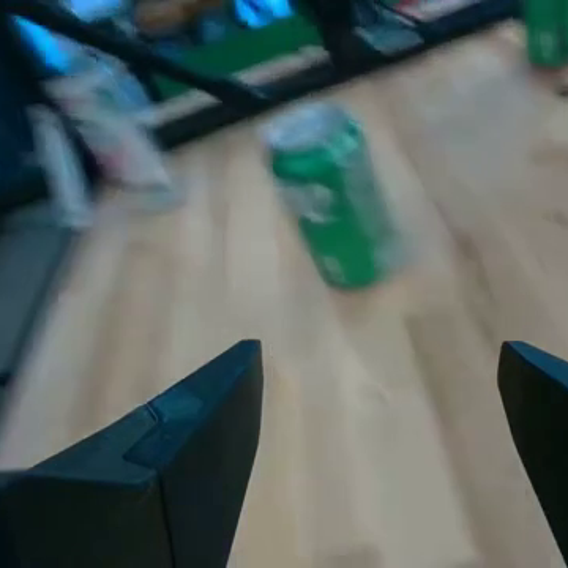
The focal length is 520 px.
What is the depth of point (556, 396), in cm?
8.4
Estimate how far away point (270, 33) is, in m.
1.394
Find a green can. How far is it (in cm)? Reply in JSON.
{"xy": [314, 141], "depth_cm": 29.7}
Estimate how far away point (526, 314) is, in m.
0.315
